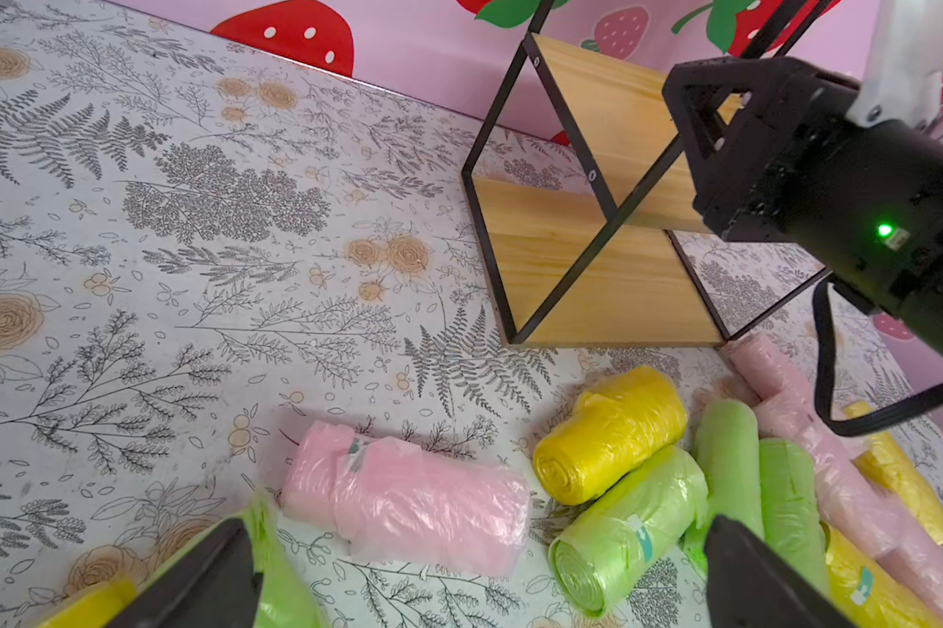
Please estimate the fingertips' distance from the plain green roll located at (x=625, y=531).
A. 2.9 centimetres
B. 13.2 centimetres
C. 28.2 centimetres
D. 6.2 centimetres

C.

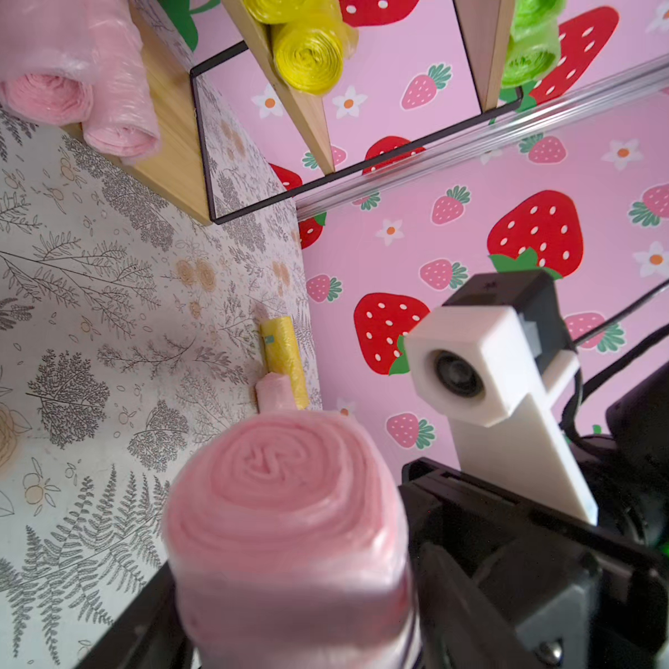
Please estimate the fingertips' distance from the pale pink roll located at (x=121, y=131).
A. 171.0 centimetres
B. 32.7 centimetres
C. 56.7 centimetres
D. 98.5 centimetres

B.

